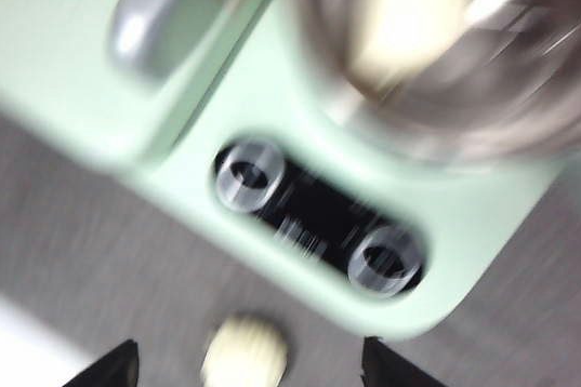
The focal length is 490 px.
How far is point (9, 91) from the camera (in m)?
0.259
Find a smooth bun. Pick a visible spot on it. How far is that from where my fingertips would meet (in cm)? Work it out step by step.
Where the fingertips would meet: pixel (251, 355), depth: about 12.3 cm
Smooth bun: pixel (401, 25), depth: about 19.7 cm
Forward = object depth - fingertip depth = 19.7 - 12.3 = 7.4 cm
Right of the fingertips: about 6.1 cm
Down from the fingertips: about -11.6 cm
Straight-line distance = sqrt(forward^2 + right^2 + down^2) = sqrt(7.4^2 + 6.1^2 + (-11.6)^2) = 15.1 cm
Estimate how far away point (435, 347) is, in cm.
32.5
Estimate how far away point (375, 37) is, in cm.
20.0
